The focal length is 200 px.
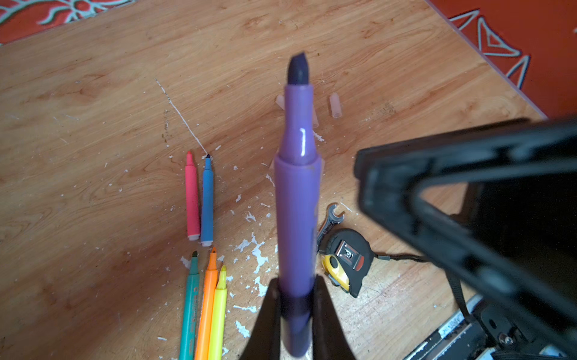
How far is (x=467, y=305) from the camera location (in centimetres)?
26.6

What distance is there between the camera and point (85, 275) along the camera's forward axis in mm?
258

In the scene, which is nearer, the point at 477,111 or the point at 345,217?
the point at 345,217

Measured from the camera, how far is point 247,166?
0.31 meters

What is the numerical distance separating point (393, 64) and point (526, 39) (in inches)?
10.82

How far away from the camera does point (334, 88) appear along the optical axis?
0.36m

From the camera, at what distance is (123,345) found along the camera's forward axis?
239 millimetres

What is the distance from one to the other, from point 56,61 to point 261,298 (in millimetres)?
509

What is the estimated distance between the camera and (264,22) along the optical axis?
402 millimetres

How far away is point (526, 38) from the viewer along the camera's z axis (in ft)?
1.30

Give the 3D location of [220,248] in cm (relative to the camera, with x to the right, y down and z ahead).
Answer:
(-10.0, 9.6, 27.7)

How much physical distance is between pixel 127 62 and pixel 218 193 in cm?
28.7

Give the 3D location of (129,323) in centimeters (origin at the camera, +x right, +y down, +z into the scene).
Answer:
(-19.9, 17.1, 24.6)

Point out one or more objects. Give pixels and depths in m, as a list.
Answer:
- pink pen (192, 199): 0.283 m
- table (93, 124): 0.321 m
- purple pen (296, 202): 0.063 m
- green pen (190, 309): 0.244 m

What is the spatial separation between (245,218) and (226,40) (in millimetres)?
316

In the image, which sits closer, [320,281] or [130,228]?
[320,281]

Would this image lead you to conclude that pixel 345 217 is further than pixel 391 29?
No

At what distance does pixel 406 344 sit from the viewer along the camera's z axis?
252mm
